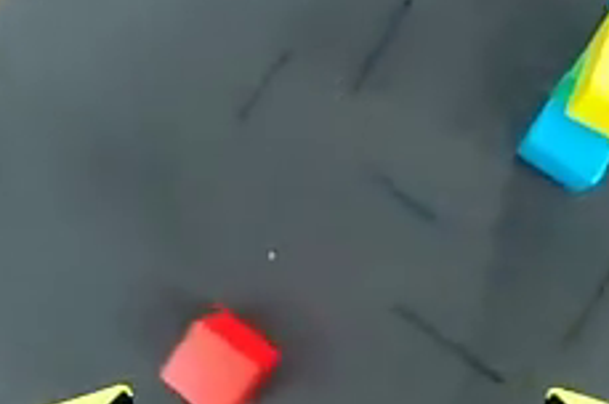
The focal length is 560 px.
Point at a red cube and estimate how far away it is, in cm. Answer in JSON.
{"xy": [222, 360], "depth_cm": 19.9}
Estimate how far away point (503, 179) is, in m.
0.212
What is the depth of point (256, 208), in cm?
22.9
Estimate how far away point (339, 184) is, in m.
0.224
